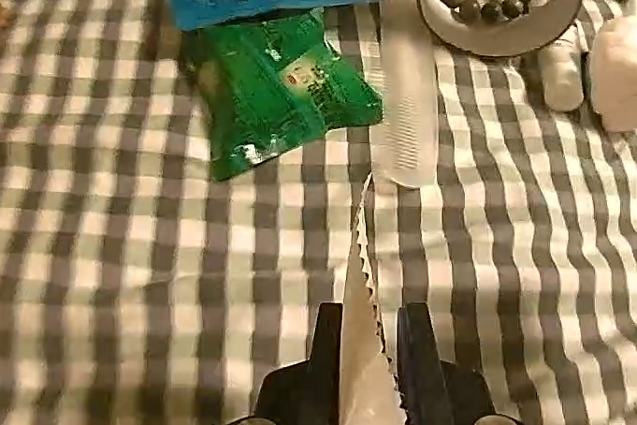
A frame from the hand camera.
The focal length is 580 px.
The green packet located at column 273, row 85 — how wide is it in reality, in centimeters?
About 6.2 cm

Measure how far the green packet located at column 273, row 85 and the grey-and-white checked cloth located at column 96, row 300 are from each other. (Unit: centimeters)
About 10.7 cm

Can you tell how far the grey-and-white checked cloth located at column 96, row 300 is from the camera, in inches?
About 7.1 in

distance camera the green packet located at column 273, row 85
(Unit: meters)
About 0.225 m

